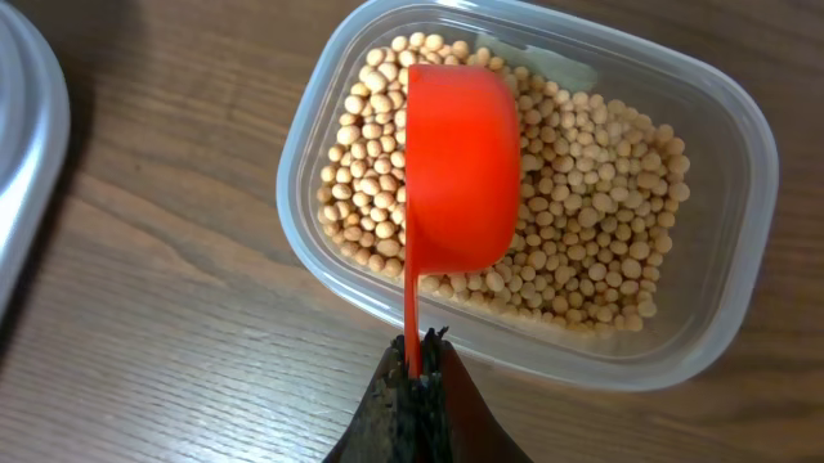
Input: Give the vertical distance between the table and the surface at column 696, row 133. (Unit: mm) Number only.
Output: 59
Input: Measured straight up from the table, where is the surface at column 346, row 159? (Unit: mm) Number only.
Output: 59
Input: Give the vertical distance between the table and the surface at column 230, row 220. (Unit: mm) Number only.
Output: 0
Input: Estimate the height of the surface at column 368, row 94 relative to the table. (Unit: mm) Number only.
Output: 60
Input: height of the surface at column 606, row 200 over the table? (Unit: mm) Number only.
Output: 44
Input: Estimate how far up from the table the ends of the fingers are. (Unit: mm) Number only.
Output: 114
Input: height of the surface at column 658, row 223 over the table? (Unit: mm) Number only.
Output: 39
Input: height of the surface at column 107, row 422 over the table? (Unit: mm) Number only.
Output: 0
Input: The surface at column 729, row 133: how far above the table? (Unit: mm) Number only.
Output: 70
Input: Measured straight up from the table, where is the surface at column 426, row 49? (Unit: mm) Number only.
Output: 58
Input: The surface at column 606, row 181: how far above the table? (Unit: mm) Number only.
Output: 44
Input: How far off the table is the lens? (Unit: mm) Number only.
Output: 212
